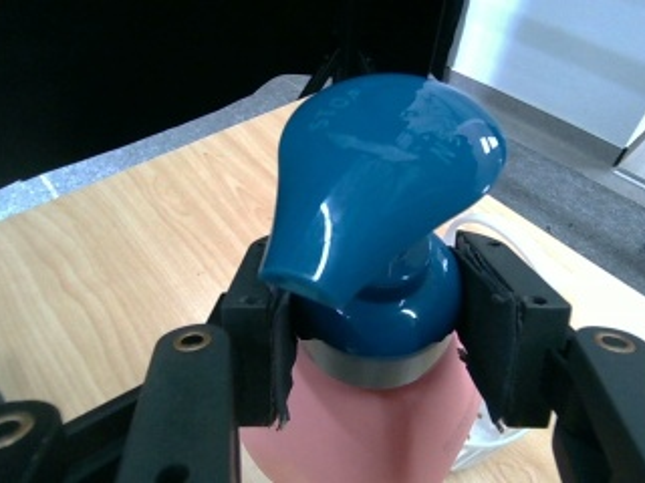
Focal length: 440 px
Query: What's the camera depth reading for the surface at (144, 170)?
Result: around 49.2 centimetres
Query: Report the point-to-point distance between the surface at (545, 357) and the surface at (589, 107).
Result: around 166.5 centimetres
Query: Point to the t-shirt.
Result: not in this picture
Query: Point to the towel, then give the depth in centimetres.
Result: not visible
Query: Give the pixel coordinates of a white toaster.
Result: no white toaster in this image
